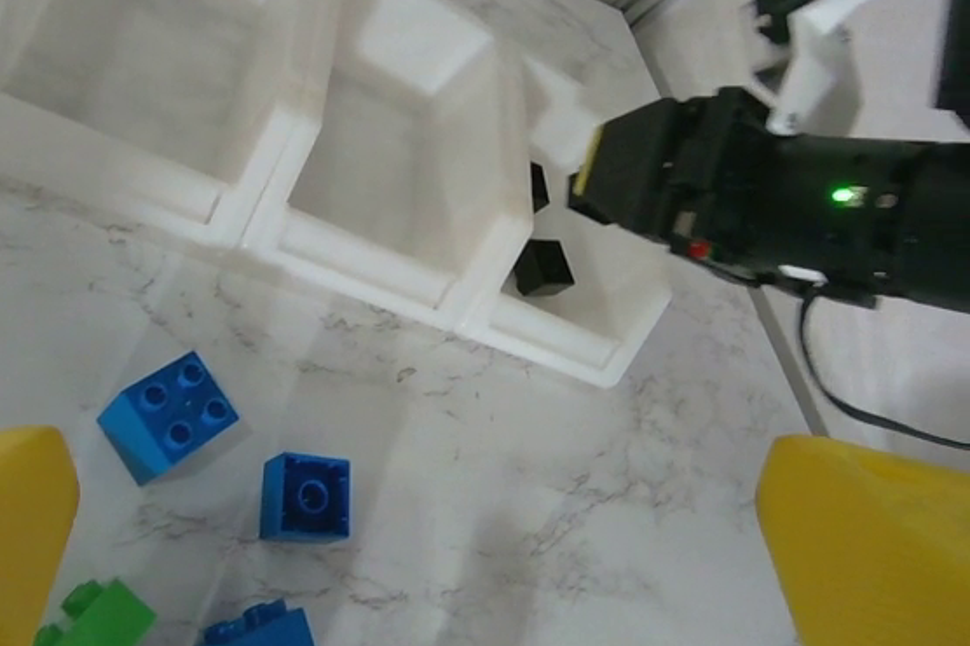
Q: In this photo, which way must the green lego at (110, 618) travel vertically to reach the studded blue brick at (177, 409): up or down? Format: JSON
A: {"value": "up"}
Q: Would the studded blue brick at (177, 409) be too wide to fit between fingers spread 7 cm apart? Format: JSON
A: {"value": false}
Q: Horizontally speaking, does the green lego at (110, 618) need to move left or right to be in the middle of the image? Format: JSON
A: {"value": "right"}
